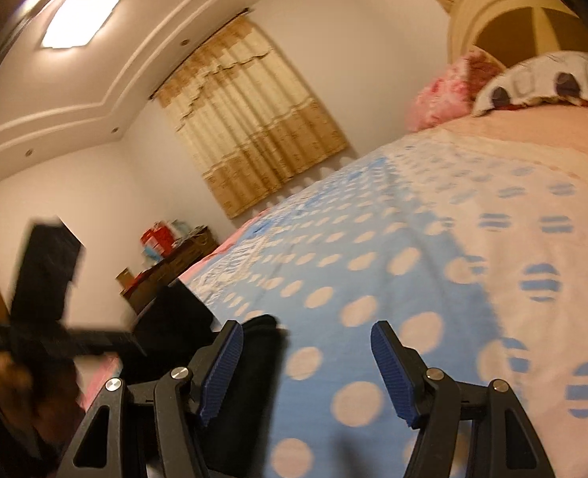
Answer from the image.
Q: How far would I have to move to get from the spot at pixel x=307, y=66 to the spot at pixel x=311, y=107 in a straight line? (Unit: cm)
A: 46.1 cm.
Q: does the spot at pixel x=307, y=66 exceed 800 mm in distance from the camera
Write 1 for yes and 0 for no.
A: 1
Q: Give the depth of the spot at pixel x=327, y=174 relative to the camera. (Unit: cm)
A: 231.0 cm.
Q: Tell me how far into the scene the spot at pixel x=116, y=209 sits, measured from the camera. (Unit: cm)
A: 237.7 cm.
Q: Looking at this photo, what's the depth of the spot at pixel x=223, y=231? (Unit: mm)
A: 2844 mm.
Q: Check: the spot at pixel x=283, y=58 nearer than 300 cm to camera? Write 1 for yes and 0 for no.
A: 1
